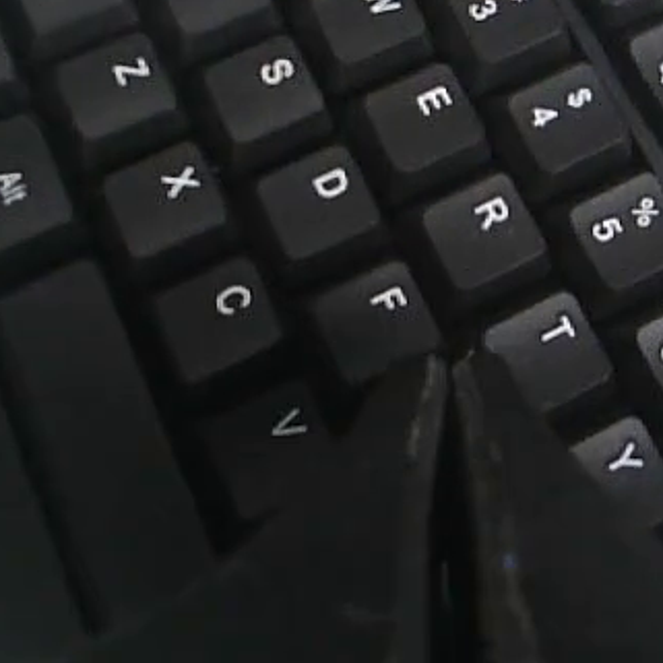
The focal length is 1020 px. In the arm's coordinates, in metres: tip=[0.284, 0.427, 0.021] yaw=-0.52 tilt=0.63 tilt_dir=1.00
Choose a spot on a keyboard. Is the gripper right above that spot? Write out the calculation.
Keyboard: pixel (240, 77)
Going straight down, the gripper lands at: (440, 480)
Error right in the picture ≈ -0.030 m
Error up in the picture ≈ 0.055 m
Picture right, in the arm's axes = (cos(yaw), sin(yaw)) = (cos(-0.52), sin(-0.52)) = (0.868, -0.497)
Picture up, in the arm's axes = (-sin(yaw), cos(yaw)) = (0.497, 0.868)
Move = error right × picture right + error up × picture up = -0.030 × (0.868, -0.497) + 0.055 × (0.497, 0.868) = (0.001, 0.063) m
Goal = tip + move = (0.284, 0.427) + (0.001, 0.063) = (0.285, 0.490) m
Length of the move = √(0.001² + 0.063²) = 0.063 m
Lined up (within 0.02 m)? 0.063 ≥ 0.02, so no
